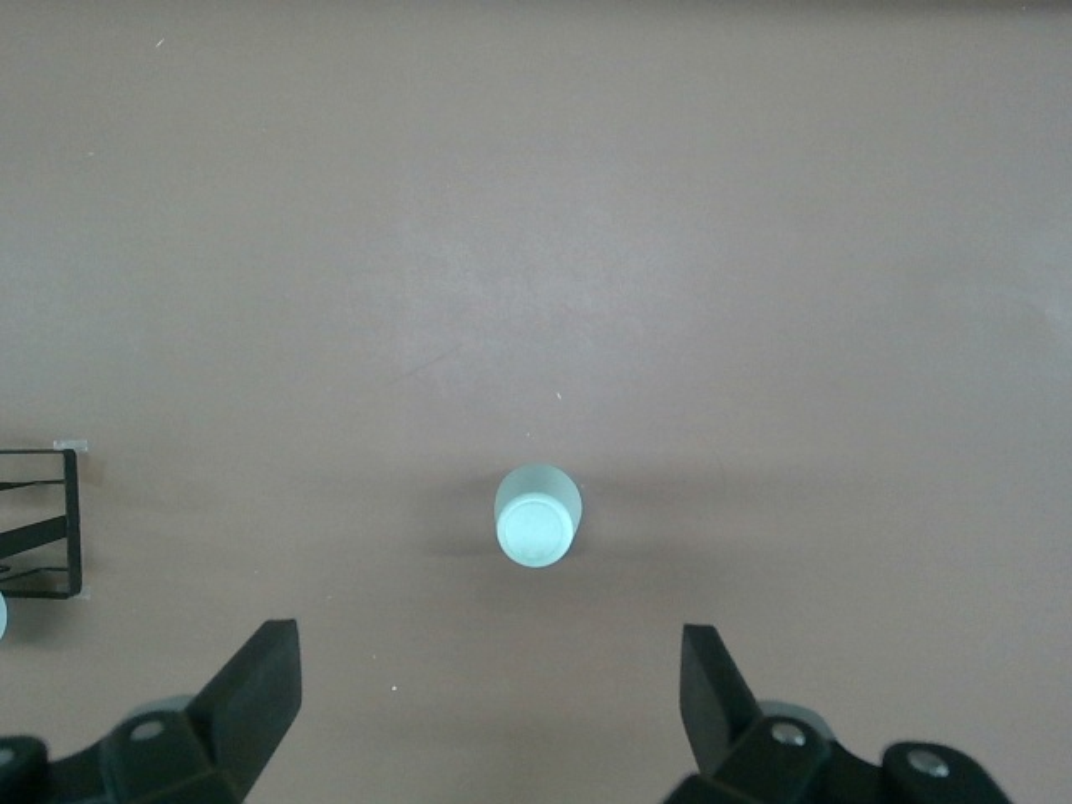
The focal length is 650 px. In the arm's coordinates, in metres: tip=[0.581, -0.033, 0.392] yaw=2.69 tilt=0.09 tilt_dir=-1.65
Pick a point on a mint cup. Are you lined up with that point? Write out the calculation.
Mint cup: pixel (538, 498)
Going straight down, the gripper lands at: (539, 460)
Offset right in the picture: about 0.001 m
Offset up in the picture: about -0.018 m
Picture right, in the arm's axes = (cos(yaw), sin(yaw)) = (cos(2.69), sin(2.69)) = (-0.900, 0.436)
Picture up, in the arm's axes = (-sin(yaw), cos(yaw)) = (-0.436, -0.900)
Move = offset right * picture right + offset up * picture up = 0.001 * (-0.900, 0.436) + (-0.018) * (-0.436, -0.900) = (0.007, 0.017) m
Goal = tip + move = (0.581, -0.033) + (0.007, 0.017) = (0.588, -0.016) m
Distance to move = sqrt(0.007^2 + 0.017^2) = 0.018 m
Lined up (within 0.02 m)? 0.018 < 0.02, so yes
